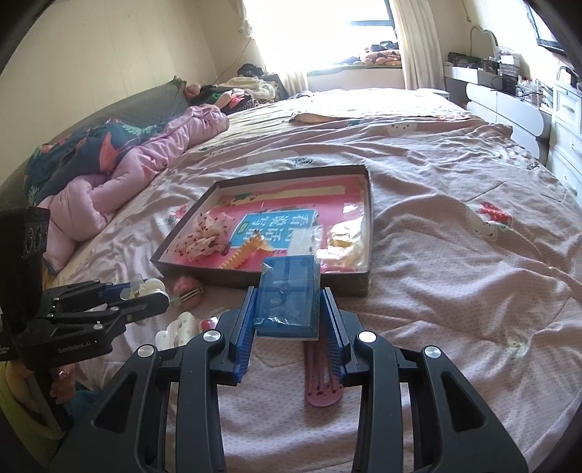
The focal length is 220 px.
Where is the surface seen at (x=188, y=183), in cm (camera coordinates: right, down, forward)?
(-29.0, -15.9, 58.5)

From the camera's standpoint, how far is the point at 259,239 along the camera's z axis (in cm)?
28.8

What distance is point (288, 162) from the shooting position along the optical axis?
1.616ft

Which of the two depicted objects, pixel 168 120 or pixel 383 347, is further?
pixel 168 120

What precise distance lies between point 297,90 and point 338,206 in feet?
8.558

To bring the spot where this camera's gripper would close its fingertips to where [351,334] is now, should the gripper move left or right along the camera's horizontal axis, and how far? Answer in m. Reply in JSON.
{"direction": "right", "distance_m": 0.023}

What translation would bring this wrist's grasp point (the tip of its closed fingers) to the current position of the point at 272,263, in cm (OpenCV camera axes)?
(-1.0, -2.3, -0.8)

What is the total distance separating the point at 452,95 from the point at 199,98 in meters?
2.709

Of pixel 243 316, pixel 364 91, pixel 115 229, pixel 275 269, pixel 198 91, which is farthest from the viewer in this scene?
pixel 198 91

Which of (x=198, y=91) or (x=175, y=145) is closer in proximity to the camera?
(x=175, y=145)

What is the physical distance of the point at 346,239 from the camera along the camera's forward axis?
24.7cm

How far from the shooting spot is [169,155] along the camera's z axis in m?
0.885

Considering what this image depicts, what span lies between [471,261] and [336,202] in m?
0.216

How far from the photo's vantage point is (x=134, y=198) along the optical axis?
2.399 ft

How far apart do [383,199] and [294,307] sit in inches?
10.57

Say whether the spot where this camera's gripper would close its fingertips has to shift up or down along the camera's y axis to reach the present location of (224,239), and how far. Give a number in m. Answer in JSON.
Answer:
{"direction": "up", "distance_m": 0.036}

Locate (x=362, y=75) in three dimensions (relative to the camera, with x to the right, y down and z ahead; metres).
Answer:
(0.878, -1.943, 2.037)

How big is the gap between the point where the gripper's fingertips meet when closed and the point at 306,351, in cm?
8.2

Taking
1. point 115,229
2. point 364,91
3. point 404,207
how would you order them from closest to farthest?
point 404,207
point 115,229
point 364,91

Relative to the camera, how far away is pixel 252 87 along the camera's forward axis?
1951mm

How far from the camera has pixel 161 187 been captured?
0.610 m

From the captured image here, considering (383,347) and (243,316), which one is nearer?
(383,347)

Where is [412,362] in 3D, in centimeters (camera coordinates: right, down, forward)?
(4.4, 4.4, 6.2)

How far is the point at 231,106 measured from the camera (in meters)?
1.784

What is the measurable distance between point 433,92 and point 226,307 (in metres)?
2.392

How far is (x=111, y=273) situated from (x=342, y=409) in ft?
1.509

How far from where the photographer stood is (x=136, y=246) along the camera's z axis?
1.311 feet
